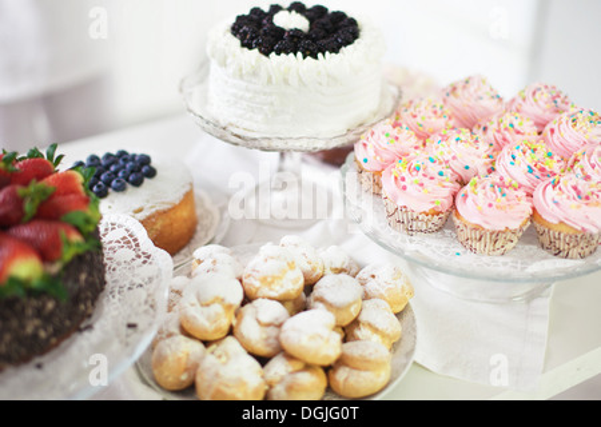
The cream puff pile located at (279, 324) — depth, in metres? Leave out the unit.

0.855

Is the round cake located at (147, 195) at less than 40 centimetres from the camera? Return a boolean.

false

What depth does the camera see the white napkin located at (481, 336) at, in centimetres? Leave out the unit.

94.7

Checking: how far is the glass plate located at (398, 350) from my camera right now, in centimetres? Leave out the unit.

88.7

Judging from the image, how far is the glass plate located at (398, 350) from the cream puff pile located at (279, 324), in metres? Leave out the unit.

0.124

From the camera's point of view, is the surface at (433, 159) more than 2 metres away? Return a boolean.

false

